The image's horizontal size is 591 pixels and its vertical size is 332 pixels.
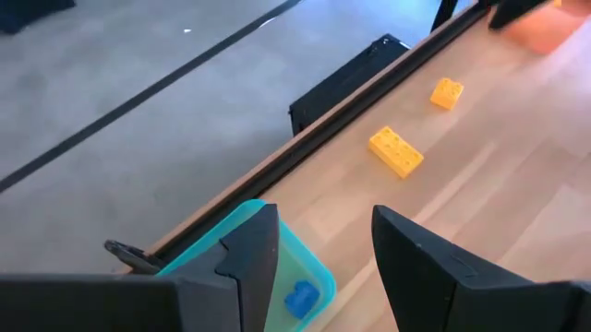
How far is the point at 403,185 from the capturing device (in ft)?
1.24

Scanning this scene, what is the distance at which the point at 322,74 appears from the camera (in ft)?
5.14

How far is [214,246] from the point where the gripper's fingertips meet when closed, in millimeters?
48

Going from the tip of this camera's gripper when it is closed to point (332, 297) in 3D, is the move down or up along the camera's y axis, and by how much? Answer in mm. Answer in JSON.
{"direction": "down", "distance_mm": 97}

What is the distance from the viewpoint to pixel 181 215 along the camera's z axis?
47.96 inches

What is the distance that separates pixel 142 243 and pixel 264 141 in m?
0.65

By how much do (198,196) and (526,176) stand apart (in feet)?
3.72

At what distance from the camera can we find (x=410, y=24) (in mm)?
1744

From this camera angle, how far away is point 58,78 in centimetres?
164.3

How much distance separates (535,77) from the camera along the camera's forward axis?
45.2cm

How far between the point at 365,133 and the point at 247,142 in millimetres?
1016

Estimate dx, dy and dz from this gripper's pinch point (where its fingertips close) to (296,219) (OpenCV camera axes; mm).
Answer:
(-11, 42, 254)

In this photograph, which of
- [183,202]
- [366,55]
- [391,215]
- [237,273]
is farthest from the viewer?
[183,202]

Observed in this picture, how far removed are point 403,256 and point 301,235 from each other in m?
0.28

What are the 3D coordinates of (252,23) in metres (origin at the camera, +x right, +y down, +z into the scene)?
(-0.273, -0.882, 1.796)

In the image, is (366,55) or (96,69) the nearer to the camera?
(366,55)

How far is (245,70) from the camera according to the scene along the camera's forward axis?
5.264 ft

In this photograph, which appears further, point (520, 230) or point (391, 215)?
point (520, 230)

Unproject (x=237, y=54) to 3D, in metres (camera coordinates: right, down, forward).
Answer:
(-0.336, -0.642, 1.668)

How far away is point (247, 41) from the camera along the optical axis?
1.72 meters

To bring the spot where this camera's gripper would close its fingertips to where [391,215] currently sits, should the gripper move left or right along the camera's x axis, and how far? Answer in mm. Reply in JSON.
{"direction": "right", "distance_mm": 20}

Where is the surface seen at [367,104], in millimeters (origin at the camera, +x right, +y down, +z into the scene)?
(101, -93, 429)

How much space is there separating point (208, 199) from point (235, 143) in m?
0.29

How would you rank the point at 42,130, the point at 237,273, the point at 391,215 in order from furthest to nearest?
the point at 42,130 → the point at 391,215 → the point at 237,273

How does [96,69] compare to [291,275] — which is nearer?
[291,275]

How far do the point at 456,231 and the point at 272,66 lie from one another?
1.44m

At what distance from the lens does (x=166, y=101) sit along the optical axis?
1.52 meters
